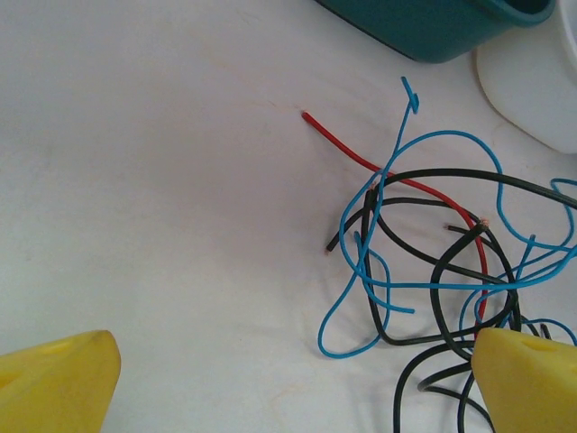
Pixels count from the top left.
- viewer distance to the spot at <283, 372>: 6.1 in
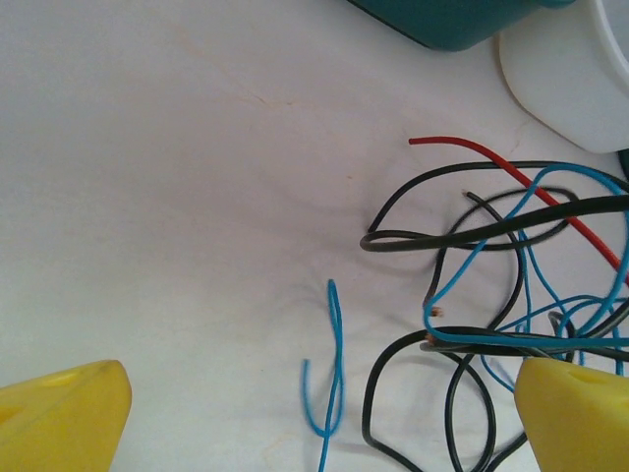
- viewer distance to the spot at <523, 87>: 9.7 in
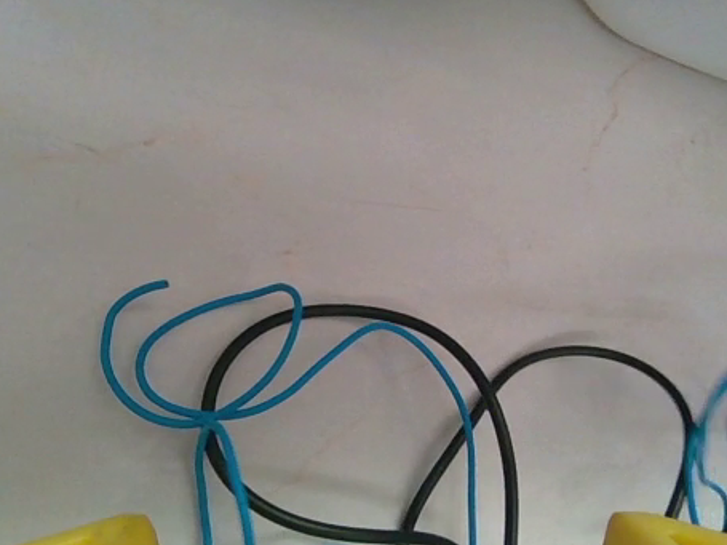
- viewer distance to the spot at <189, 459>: 5.5 in
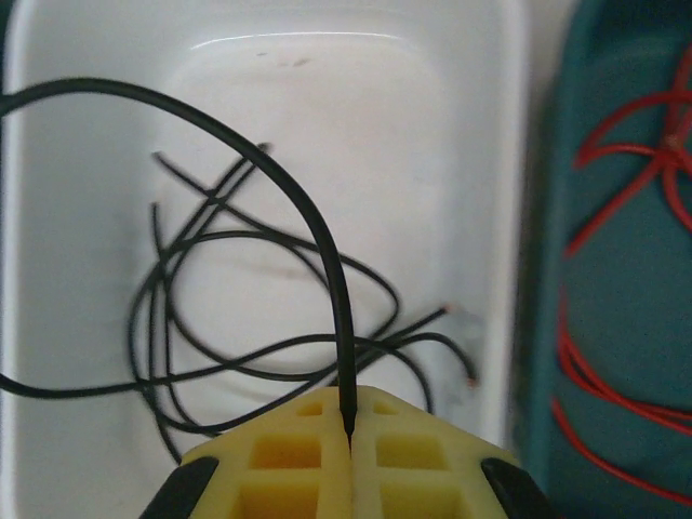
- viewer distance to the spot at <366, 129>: 7.2 in
